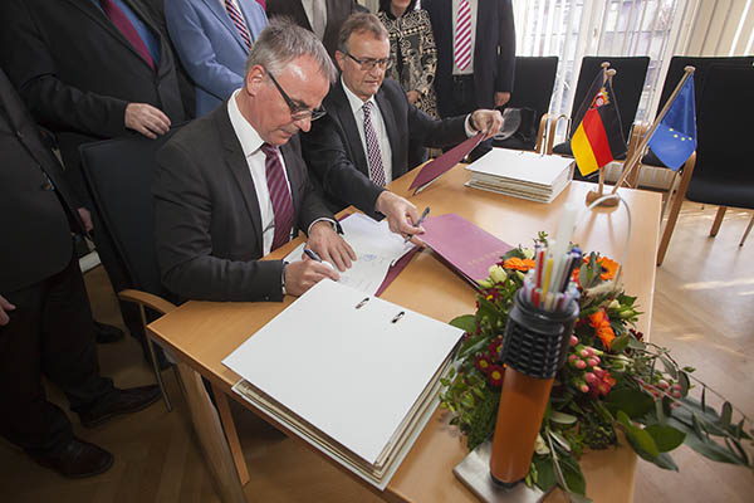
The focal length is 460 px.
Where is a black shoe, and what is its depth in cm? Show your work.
Location: (77, 459)
Opposite edges: (32, 458), (113, 459)
Apparent size = √((113 − 32)² + (459 − 458)²) = 81 px
True size ≈ 25.3 cm
Distance = focal length × true size / apparent size = 460 × 25.3 / 81 = 143.7 cm
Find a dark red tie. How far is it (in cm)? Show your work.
Location: (278, 195)
Opposite edges: (270, 145), (284, 243)
Apparent size = √((284 − 270)² + (243 − 145)²) = 99 px
True size ≈ 28.7 cm
Distance = focal length × true size / apparent size = 460 × 28.7 / 99 = 133.4 cm
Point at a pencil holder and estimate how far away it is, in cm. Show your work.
Location: (525, 384)
Opposite edges: (505, 484), (543, 311)
Apparent size = √((543 − 505)² + (484 − 311)²) = 177 px
True size ≈ 22.0 cm
Distance = focal length × true size / apparent size = 460 × 22.0 / 177 = 57.2 cm
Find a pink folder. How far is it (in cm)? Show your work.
Location: (464, 245)
Opposite edges: (424, 221), (494, 263)
Apparent size = √((494 − 424)² + (263 − 221)²) = 82 px
True size ≈ 20.0 cm
Distance = focal length × true size / apparent size = 460 × 20.0 / 82 = 112.2 cm
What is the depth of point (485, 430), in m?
0.687
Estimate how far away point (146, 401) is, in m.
1.662
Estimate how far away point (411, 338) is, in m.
0.815
